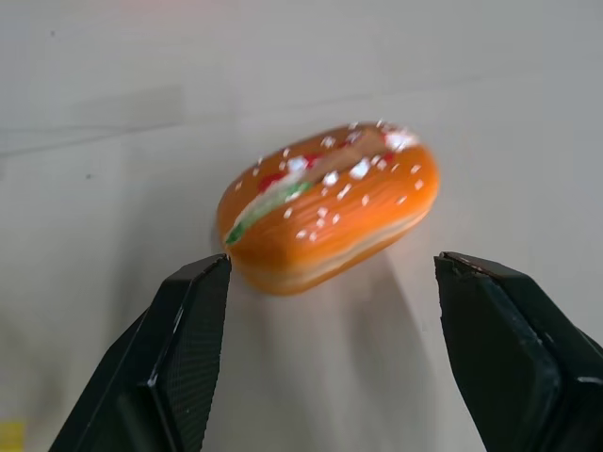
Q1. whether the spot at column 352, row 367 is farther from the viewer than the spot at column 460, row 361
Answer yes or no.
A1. Yes.

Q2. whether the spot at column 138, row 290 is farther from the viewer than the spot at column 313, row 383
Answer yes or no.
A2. Yes.

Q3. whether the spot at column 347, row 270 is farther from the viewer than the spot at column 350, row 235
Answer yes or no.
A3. Yes.

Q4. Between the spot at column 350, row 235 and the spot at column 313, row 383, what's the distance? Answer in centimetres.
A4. 4.8

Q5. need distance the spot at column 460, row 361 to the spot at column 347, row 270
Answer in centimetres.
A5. 6.1

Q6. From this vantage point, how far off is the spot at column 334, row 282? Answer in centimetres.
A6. 13.7

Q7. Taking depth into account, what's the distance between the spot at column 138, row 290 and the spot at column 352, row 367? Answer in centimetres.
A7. 8.2

